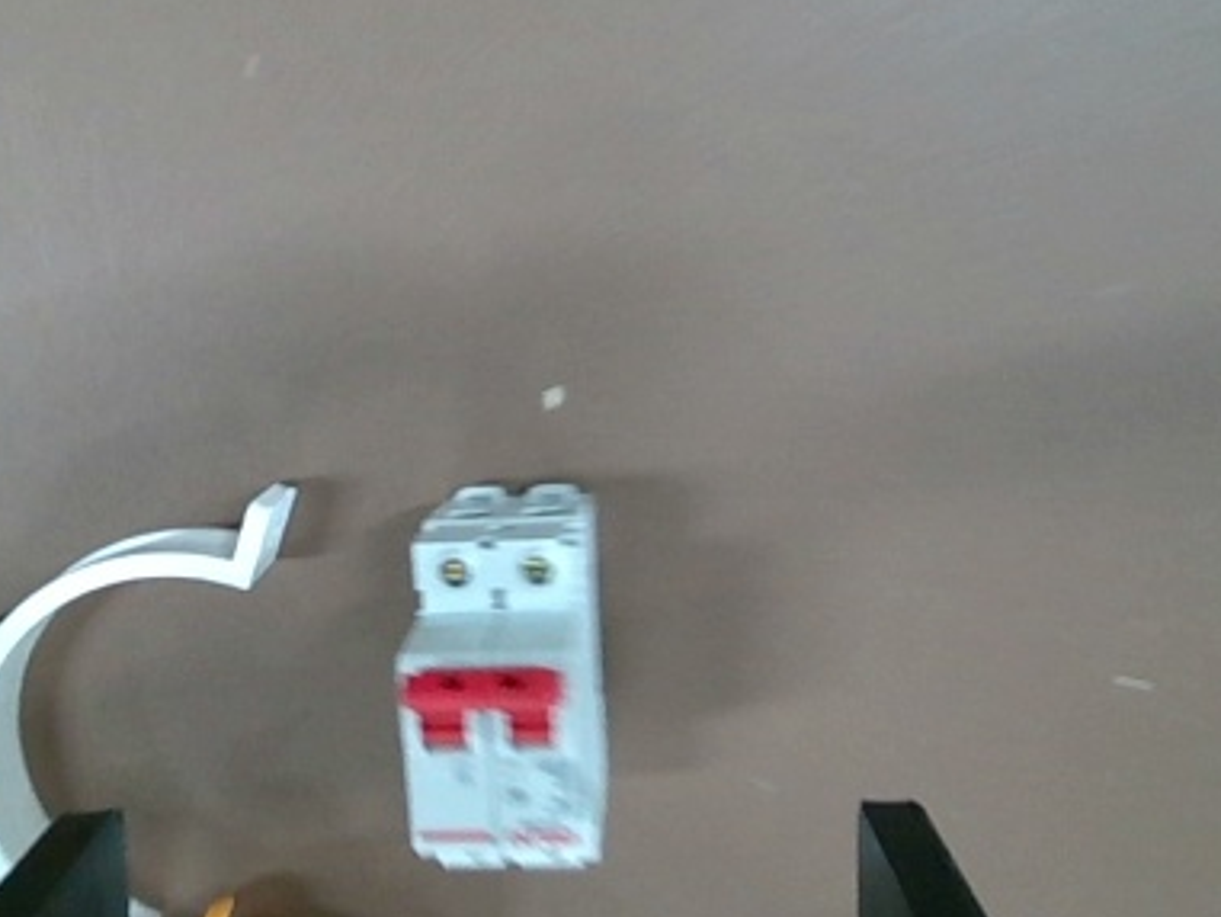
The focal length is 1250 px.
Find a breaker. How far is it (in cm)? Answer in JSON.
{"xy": [498, 662], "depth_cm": 24.8}
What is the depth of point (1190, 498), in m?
0.295
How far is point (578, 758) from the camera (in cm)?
25.1
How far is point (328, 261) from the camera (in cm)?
30.0
